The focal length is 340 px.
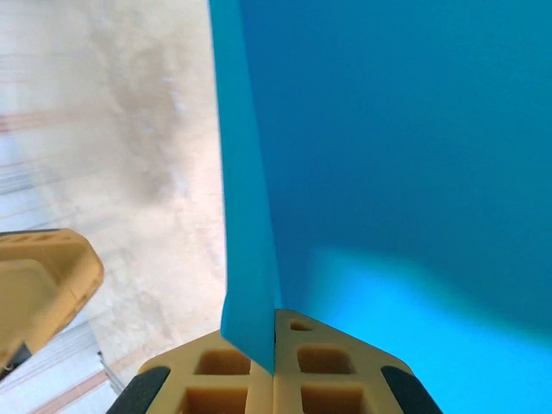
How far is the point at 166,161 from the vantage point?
0.604 feet

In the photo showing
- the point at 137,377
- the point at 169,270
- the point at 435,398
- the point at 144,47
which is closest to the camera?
the point at 137,377

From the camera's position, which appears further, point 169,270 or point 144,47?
point 169,270

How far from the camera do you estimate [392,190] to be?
0.302 ft

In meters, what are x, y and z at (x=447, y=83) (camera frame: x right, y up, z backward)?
(0.038, 0.027, -0.074)

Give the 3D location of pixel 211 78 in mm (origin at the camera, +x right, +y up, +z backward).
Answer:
(-24, 50, -132)

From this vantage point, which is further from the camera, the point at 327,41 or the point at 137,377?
the point at 327,41

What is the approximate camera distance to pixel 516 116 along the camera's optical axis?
0.222ft

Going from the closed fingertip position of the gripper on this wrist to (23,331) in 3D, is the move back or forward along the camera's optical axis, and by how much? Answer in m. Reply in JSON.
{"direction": "forward", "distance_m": 0.018}

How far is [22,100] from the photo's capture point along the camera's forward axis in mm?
409

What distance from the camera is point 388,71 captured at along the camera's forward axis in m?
0.08

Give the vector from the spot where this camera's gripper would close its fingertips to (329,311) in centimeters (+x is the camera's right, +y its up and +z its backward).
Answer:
(1.9, -0.5, -2.8)

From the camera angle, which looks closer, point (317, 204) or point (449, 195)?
point (449, 195)

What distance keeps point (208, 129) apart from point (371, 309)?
0.314 ft

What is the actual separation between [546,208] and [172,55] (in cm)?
14.3

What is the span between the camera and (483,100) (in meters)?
0.07

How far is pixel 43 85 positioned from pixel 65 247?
0.818ft

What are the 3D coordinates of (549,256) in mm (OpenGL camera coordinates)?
(59, -11, -72)

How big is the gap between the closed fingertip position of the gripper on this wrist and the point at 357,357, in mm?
32

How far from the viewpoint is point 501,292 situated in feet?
0.27

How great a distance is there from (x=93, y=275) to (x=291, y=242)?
0.300ft

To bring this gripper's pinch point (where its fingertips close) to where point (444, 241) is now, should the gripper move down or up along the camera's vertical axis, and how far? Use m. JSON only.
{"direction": "up", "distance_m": 0.024}

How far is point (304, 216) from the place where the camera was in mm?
117

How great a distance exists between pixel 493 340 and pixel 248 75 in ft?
0.35

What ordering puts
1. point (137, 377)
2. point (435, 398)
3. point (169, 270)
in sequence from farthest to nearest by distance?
point (169, 270), point (435, 398), point (137, 377)

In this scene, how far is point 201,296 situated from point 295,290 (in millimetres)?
97

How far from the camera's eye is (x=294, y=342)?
7.3cm
